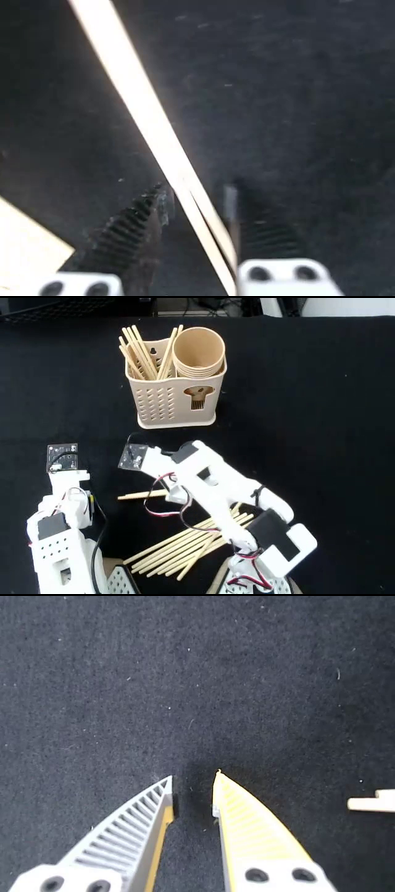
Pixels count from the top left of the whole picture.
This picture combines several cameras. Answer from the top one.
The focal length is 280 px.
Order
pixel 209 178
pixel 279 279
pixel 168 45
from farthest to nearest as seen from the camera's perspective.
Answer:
pixel 209 178
pixel 168 45
pixel 279 279

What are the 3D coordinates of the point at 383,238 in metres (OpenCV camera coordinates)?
(0.093, 0.047, 0.137)

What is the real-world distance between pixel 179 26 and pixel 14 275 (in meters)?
0.148

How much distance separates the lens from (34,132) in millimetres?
109

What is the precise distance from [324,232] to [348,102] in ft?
0.212

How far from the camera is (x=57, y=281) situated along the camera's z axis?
0.074 m

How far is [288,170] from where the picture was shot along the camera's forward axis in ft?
0.387

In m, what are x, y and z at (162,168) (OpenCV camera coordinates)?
(-0.013, 0.010, 0.117)

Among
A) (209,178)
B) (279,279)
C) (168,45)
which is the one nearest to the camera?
(279,279)

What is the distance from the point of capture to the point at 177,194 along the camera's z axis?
11.9 centimetres

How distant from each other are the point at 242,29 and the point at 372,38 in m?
0.045

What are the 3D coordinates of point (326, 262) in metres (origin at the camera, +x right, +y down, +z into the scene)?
(0.068, 0.061, 0.144)

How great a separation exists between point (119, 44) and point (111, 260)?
2.72 inches

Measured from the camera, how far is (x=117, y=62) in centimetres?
9.8

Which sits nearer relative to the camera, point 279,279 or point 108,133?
point 279,279

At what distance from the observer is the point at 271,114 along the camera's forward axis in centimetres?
10.7

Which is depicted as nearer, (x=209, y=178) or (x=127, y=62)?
(x=127, y=62)

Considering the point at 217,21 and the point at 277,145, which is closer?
the point at 217,21

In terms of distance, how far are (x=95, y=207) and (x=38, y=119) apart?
0.045 metres

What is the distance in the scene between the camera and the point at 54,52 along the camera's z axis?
9.6 cm

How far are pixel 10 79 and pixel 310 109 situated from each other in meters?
0.109

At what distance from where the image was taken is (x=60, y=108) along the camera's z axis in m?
0.105

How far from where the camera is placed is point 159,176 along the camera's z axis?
0.388 ft
